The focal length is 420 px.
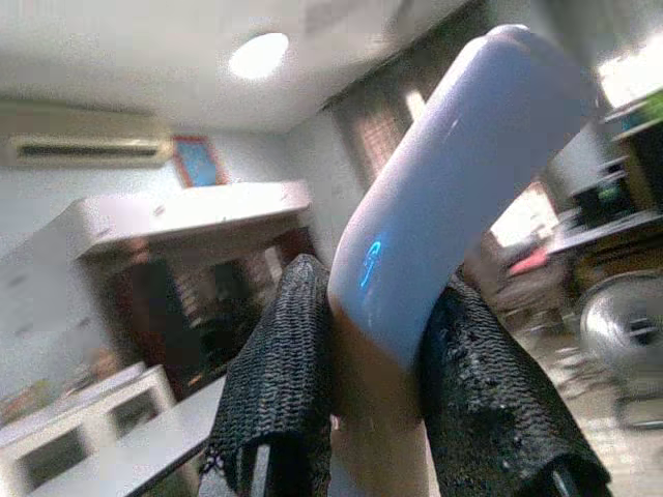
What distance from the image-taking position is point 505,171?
71 millimetres

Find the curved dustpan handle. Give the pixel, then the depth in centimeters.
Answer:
(447,207), 7.0 centimeters

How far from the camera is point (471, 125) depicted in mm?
68

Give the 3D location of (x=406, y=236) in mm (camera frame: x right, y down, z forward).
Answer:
(12, -1, 70)

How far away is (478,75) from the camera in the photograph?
0.069m

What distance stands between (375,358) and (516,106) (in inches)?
1.92

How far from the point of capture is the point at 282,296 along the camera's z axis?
0.073m

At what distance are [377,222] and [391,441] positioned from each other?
42 millimetres

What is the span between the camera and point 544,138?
7.2 centimetres

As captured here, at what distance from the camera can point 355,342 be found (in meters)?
0.073

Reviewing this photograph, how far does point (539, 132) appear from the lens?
0.071m

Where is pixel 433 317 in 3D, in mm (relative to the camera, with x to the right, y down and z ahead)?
(17, 12, 70)

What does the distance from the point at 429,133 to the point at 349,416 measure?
5.4cm

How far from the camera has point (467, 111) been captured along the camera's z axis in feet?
0.225

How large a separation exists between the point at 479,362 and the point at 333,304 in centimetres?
2.7
